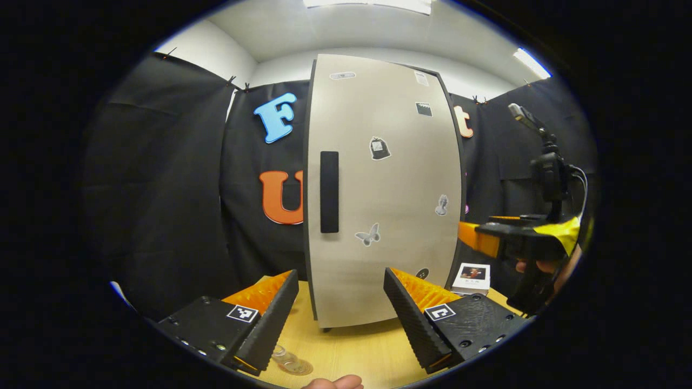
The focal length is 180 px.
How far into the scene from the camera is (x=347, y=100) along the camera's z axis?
0.312 m

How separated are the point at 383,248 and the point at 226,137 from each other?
3.241 feet

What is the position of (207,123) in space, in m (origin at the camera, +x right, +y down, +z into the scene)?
(-0.711, -0.429, 0.613)

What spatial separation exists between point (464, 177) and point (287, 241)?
30.38 inches

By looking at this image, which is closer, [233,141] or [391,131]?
[391,131]

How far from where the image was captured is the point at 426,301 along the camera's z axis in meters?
0.082

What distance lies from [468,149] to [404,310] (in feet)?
3.533

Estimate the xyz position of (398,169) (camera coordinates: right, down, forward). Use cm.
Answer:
(10.7, -5.9, 32.4)

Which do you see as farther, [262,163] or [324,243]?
[262,163]

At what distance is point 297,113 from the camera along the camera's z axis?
795 millimetres

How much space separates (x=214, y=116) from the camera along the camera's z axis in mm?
635

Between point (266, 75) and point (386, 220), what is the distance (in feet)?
3.959

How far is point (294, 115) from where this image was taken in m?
0.795

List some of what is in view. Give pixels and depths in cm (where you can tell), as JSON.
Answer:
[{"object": "table", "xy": [357, 351]}, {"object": "beige cabinet door", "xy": [389, 189], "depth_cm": 32.3}, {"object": "round coaster", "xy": [296, 368]}, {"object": "small white card box", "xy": [471, 276], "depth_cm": 44.3}, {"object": "small clear bottle", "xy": [280, 353]}]

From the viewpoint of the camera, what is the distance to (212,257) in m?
0.641

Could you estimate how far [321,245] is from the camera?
0.321m

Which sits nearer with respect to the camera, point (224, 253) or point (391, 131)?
point (391, 131)

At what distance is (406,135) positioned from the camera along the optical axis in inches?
12.72
